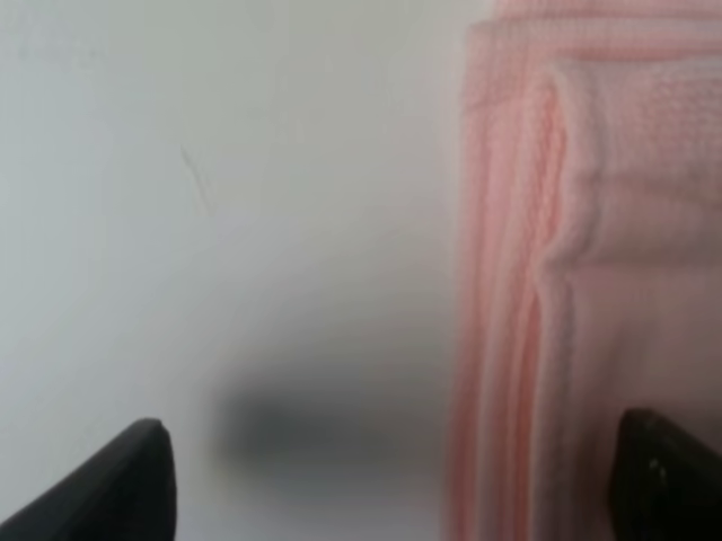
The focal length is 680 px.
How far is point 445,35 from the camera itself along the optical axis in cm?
12.2

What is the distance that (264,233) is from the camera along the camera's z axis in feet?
0.413

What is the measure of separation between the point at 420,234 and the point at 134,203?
52 mm

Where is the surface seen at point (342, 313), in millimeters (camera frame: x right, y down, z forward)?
(-3, 9, 130)

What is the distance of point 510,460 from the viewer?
120 millimetres

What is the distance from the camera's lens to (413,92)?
4.87 inches

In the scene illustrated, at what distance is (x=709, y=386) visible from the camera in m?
0.116

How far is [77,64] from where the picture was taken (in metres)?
0.119

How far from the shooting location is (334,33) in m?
0.121

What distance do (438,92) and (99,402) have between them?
85mm

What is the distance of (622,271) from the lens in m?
0.112

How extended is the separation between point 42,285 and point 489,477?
0.285 ft

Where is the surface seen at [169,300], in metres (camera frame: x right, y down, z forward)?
(-0.035, 0.006, 0.126)

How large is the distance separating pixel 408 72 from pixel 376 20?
1.0cm

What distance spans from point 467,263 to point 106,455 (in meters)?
0.068

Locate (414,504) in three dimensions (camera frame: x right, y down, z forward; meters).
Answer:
(0.011, 0.047, 0.137)

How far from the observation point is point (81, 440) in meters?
0.130

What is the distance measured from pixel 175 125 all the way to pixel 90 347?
1.72 inches
